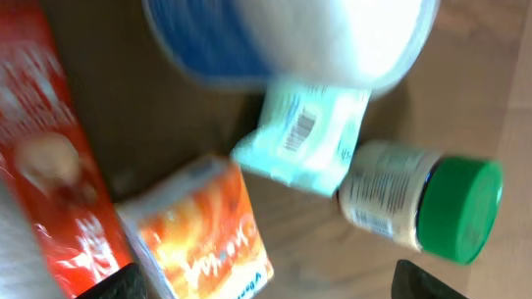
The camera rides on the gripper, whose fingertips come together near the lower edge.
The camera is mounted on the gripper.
### Relative to the hand, does the packet @ column 10, row 91 fall on the left or right? Answer in a sentence.
Relative to the end effector, the packet @ column 10, row 91 falls on the left.

### What's the forward offset of the packet @ column 10, row 91 from the fingertips along the tool axis? Answer in a sentence.
Looking down the gripper's axis, the fingertips are behind the packet @ column 10, row 91 by 1.0 inches.

